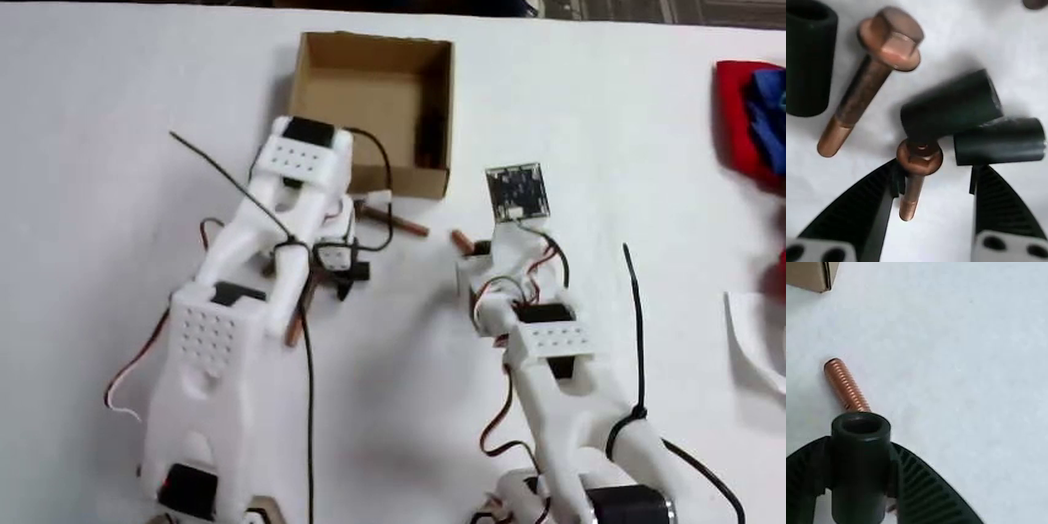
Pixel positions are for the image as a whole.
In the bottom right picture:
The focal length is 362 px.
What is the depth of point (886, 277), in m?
0.18
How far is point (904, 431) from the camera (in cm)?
15.8
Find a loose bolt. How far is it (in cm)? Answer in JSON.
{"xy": [846, 383], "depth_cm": 15.5}
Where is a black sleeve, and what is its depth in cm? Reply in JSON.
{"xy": [861, 500], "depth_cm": 12.4}
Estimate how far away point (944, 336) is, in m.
0.17
